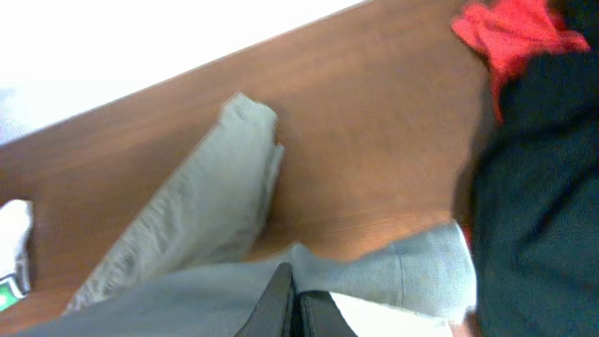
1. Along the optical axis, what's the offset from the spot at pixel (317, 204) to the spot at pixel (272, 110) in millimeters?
77 mm
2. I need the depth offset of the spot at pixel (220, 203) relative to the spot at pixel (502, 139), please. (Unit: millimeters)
135 mm
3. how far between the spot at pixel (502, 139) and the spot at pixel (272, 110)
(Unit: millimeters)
357 mm
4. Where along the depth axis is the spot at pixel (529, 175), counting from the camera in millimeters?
357 mm
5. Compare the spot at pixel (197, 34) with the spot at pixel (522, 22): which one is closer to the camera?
the spot at pixel (522, 22)
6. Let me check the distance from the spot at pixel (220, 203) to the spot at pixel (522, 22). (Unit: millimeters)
537 mm
